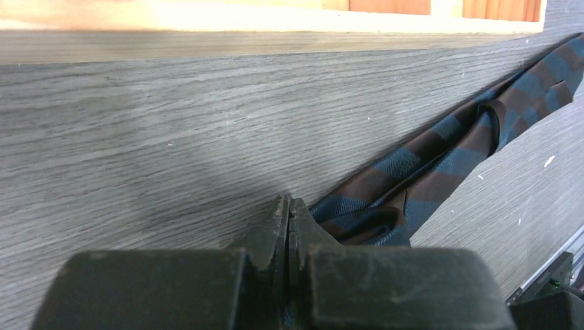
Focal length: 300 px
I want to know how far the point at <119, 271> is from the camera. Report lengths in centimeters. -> Depth: 3.3cm.
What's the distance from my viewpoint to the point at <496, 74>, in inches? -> Estimated at 10.0in.
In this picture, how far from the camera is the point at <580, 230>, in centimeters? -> I'd estimate 48.5cm.
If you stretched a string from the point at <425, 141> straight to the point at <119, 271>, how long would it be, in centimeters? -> ~20.9cm
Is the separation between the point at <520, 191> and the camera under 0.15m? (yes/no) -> No.
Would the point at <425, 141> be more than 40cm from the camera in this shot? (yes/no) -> No.
